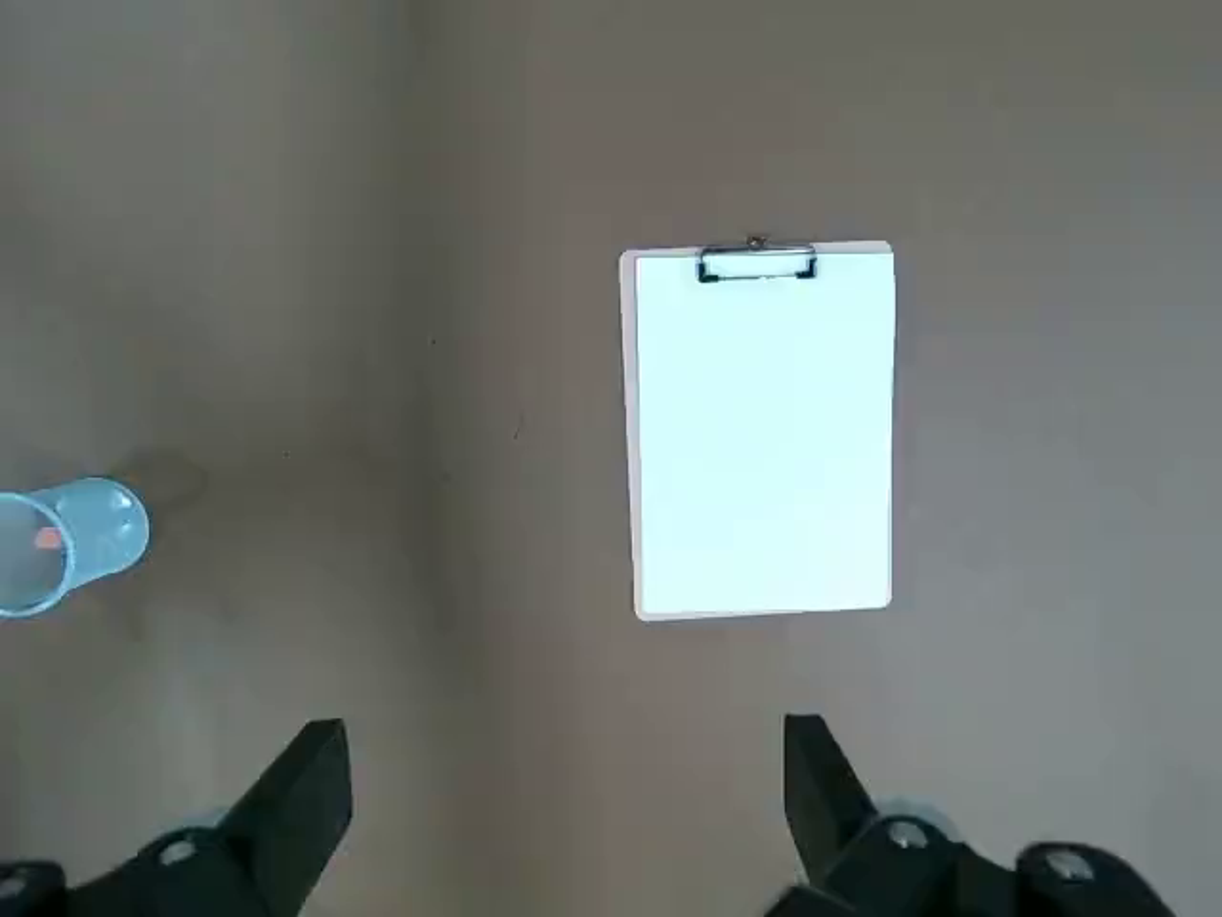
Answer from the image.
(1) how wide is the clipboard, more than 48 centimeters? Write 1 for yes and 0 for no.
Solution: 0
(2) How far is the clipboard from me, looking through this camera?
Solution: 61.6 centimeters
